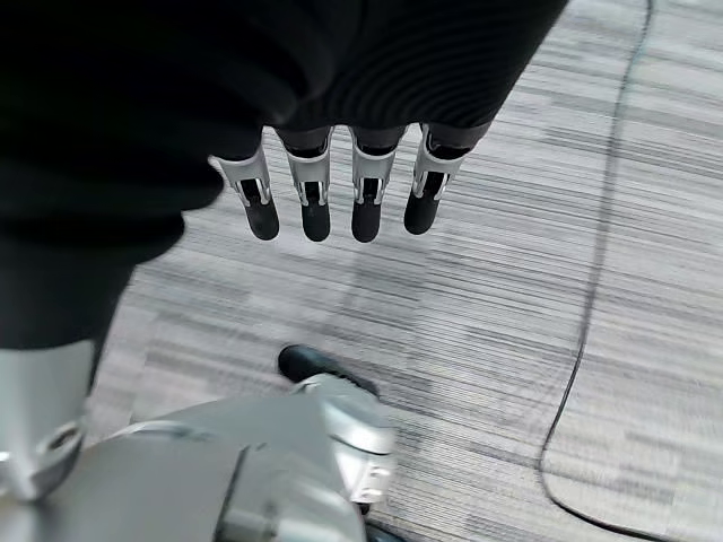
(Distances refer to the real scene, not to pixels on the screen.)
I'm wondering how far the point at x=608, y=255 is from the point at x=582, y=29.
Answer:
495 millimeters
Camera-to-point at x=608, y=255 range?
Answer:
623 millimeters
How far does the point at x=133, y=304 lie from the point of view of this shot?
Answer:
674 millimeters
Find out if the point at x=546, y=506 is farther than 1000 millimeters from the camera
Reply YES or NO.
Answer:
NO
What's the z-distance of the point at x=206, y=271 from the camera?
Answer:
676 millimeters
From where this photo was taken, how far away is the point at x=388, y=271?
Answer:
646 millimeters
